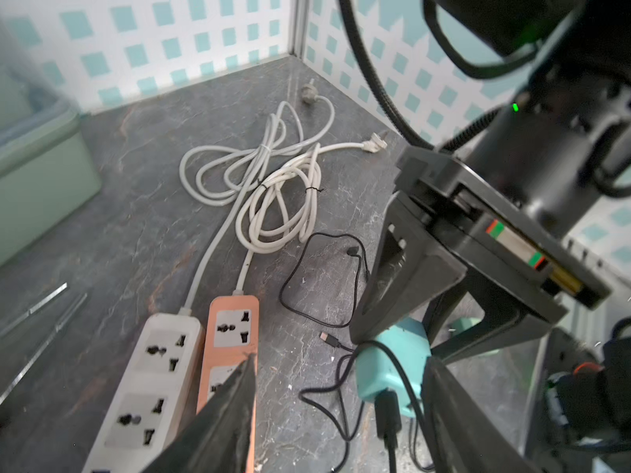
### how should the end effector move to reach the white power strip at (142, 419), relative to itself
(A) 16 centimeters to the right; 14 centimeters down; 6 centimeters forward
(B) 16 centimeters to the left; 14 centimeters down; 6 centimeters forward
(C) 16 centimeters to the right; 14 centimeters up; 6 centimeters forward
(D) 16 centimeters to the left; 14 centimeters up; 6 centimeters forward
B

